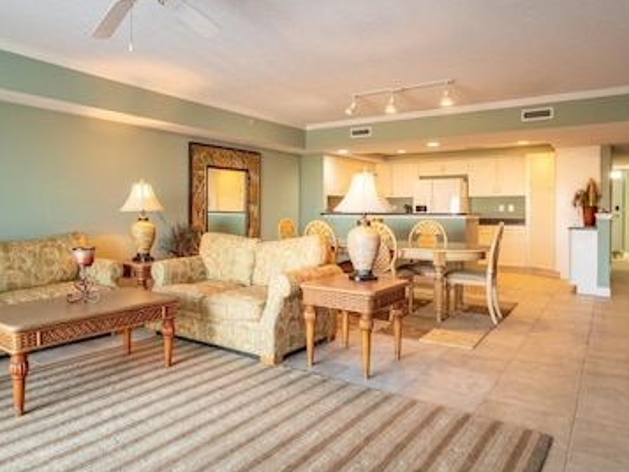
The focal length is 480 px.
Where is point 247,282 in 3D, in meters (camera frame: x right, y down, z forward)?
(-0.65, 0.42, 4.41)

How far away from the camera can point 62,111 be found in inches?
182

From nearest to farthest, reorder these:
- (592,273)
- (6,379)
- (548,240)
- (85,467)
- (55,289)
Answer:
1. (85,467)
2. (6,379)
3. (55,289)
4. (592,273)
5. (548,240)

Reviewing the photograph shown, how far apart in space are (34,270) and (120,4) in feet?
8.69

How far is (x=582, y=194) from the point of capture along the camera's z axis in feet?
24.7

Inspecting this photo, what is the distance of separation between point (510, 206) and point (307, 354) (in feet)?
23.2

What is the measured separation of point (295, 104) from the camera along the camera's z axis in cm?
628

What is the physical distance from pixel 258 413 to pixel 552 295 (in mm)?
5410

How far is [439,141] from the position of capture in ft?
23.3

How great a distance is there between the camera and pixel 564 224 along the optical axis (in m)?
7.93

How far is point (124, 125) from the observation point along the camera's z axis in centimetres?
536

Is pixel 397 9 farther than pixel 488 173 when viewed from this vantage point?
No

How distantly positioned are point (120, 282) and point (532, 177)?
7.31 metres

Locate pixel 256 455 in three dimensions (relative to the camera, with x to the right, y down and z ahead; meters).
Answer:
(-0.29, 1.02, 2.26)

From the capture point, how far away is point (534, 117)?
622 centimetres

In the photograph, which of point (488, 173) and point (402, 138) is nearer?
point (402, 138)

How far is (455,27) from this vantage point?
3.73 meters

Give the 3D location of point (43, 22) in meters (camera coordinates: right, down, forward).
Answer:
(-2.06, -1.62, 3.30)

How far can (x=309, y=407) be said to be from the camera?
285cm

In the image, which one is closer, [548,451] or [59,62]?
[548,451]

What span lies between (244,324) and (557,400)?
2095 mm

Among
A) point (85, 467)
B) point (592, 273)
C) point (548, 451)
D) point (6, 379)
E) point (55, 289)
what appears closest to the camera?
point (85, 467)

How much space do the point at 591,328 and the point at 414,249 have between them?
1779mm
